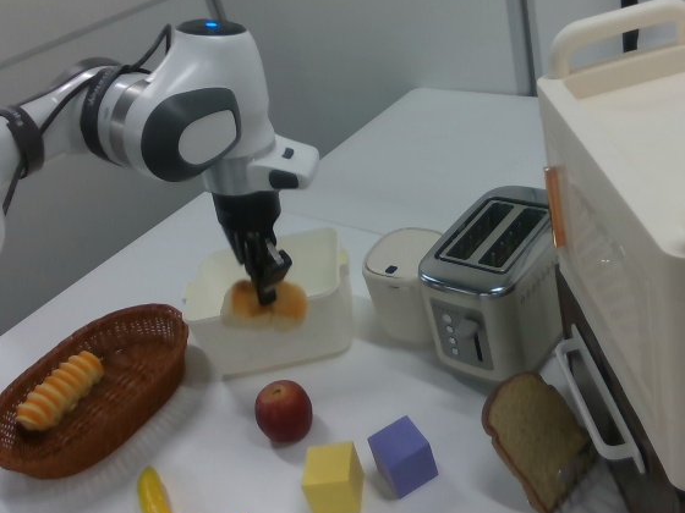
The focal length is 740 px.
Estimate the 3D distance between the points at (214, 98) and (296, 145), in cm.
14.1
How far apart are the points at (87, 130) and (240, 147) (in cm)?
15.1
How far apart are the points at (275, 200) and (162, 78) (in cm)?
20.8
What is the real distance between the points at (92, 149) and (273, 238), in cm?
22.2
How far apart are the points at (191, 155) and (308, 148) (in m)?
0.167
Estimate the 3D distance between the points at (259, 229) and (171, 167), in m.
0.168
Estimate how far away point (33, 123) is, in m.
0.702
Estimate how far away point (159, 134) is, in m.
0.688
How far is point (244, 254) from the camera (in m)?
0.913
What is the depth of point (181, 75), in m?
0.711
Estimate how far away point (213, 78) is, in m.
0.729
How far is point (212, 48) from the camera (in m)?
0.725
